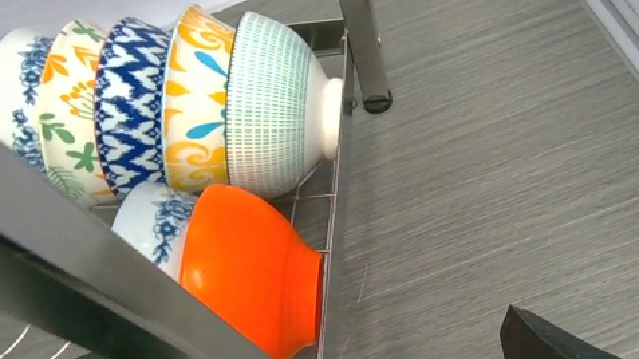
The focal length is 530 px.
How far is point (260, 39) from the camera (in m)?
0.28
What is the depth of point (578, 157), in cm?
36.3
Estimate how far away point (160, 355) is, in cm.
9.3
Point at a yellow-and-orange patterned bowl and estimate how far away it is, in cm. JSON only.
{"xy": [201, 44], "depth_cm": 27.6}
